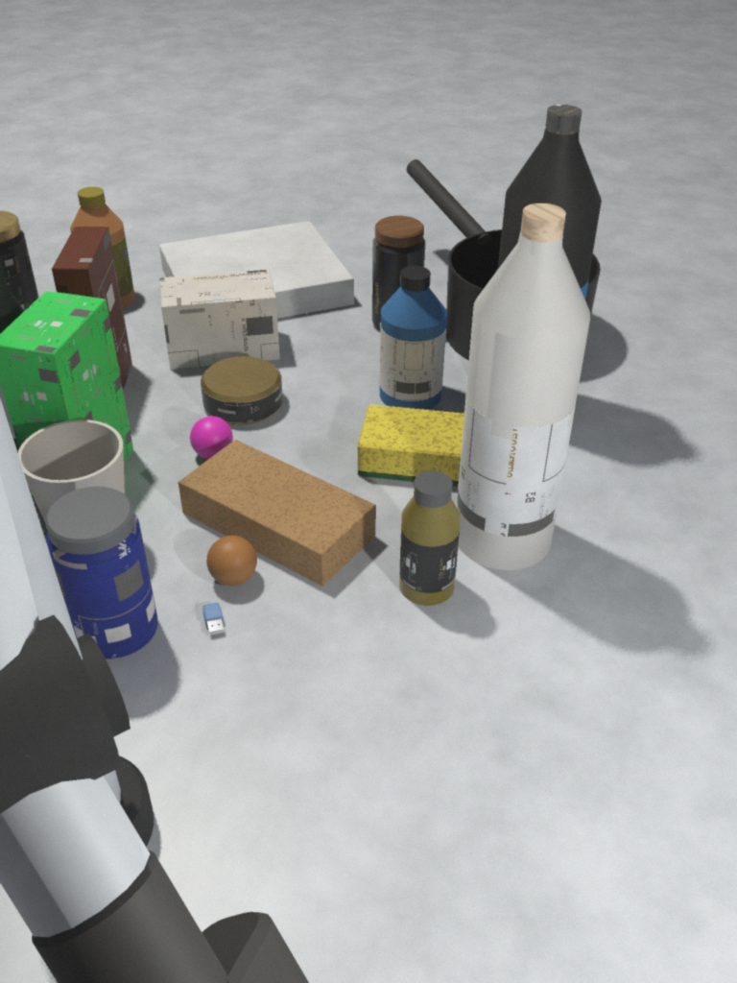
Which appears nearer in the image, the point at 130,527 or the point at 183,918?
the point at 183,918

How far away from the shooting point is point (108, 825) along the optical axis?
0.358 meters

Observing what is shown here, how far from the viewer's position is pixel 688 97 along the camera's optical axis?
1.818 m

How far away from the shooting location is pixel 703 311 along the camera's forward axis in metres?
1.210

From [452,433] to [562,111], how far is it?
30.3cm

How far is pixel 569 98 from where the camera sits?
1809mm

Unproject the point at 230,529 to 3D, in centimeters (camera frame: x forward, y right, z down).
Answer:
(88.1, -12.4, 3.4)

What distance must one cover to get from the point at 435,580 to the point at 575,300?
0.250 metres

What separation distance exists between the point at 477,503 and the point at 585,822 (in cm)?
27.2

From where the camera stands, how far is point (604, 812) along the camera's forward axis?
678mm

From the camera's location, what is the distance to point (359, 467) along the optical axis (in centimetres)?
95.1

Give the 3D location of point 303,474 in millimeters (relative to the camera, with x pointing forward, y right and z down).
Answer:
(899, -59, -15)

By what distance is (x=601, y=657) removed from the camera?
78.5 centimetres

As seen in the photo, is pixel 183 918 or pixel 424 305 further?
pixel 424 305

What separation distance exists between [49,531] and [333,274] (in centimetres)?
60.6

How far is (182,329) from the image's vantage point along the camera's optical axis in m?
1.072

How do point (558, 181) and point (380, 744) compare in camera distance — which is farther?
point (558, 181)
